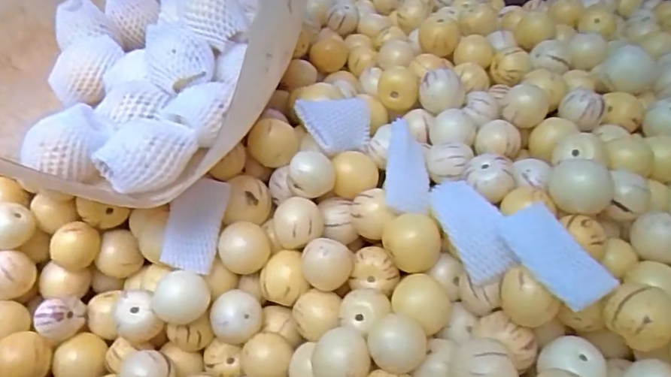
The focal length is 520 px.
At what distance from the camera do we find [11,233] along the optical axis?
0.58 m

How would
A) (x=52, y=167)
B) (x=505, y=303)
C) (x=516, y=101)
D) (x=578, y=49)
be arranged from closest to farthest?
(x=505, y=303) → (x=52, y=167) → (x=516, y=101) → (x=578, y=49)

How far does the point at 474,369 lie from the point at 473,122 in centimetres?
31.3

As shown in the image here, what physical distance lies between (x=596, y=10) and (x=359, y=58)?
38.2 centimetres

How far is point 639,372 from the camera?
0.41 m

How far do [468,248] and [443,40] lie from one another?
13.69 inches

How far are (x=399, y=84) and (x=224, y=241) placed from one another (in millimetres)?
303

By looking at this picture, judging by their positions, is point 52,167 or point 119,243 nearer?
point 52,167

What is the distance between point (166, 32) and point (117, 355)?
1.191 ft

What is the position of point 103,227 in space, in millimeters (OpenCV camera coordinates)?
(-275, 47, 611)

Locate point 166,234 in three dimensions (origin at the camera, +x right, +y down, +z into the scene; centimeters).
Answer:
(-18.5, 5.1, 56.4)

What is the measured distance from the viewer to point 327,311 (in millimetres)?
538

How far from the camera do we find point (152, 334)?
21.63 inches

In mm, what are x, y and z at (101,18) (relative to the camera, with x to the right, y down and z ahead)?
(-300, -219, 663)

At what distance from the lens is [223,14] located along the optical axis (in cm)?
59.4

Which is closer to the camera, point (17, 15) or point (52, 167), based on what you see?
point (52, 167)

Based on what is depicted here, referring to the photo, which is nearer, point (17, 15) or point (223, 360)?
point (223, 360)

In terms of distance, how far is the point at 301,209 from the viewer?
564 mm

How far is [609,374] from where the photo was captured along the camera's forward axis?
1.494 feet

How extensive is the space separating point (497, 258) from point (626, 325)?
11.6cm

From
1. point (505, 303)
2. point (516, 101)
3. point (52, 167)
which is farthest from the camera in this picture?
point (516, 101)

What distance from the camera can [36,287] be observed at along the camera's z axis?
632mm

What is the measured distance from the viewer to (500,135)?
61.0 cm
